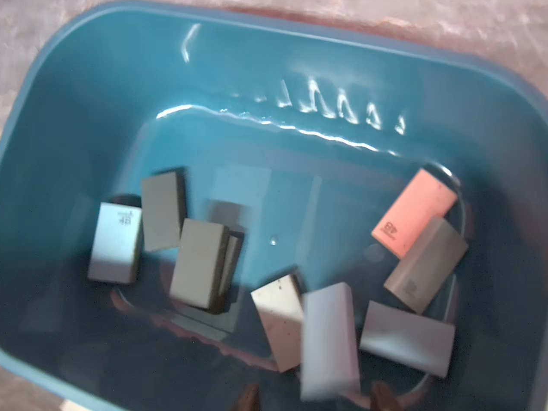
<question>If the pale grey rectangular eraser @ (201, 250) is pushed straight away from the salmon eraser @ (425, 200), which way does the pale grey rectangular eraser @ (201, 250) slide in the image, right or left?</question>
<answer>left</answer>
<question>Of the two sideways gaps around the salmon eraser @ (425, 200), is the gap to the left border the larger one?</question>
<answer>yes</answer>
